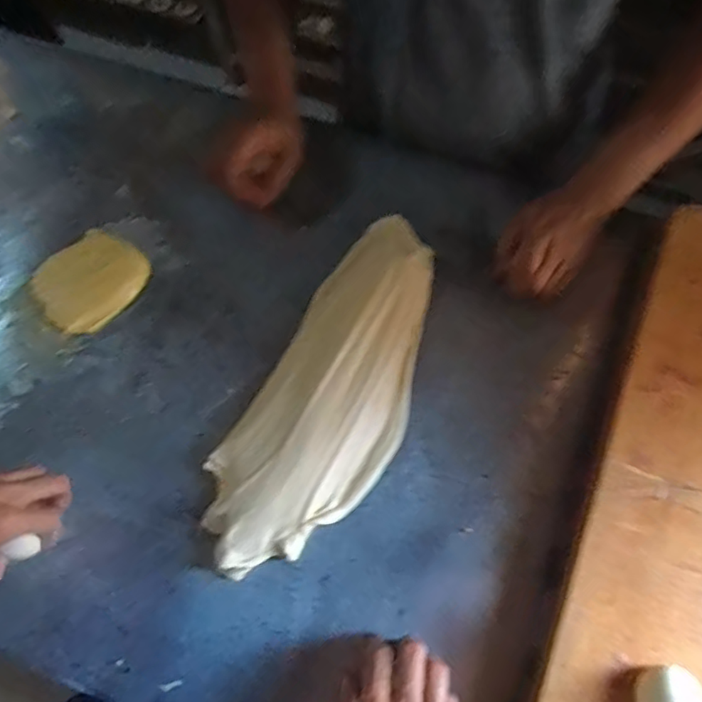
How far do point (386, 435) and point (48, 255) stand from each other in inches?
16.58

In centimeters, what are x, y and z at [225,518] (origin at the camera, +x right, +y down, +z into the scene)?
(-10.8, 14.5, 47.9)

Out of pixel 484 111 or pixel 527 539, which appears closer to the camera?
pixel 527 539

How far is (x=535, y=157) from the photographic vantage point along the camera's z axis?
637mm

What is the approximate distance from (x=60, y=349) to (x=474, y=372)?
0.419m

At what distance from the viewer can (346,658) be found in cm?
44.9

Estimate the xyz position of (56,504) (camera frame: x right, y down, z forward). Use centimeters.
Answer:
(-24.0, 12.6, 46.0)

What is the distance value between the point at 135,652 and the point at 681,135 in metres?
0.694

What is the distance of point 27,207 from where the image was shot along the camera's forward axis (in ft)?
2.122

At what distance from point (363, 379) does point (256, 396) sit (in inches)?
4.10

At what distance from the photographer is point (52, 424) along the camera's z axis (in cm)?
54.2

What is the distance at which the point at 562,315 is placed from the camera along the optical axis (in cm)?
58.0

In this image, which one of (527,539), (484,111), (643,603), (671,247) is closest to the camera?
(643,603)

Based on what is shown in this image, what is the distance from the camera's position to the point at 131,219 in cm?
63.5

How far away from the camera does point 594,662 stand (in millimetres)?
394

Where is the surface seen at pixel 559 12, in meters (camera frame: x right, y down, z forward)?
(0.192, -0.311, 0.512)

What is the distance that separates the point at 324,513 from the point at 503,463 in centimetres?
17.2

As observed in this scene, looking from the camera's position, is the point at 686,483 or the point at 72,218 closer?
the point at 686,483

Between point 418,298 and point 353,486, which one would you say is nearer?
point 353,486

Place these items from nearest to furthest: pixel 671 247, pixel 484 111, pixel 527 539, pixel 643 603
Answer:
pixel 643 603 < pixel 527 539 < pixel 671 247 < pixel 484 111

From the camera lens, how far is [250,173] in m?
0.613

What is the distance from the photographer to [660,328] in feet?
1.688

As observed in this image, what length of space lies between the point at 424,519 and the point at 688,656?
0.718 feet
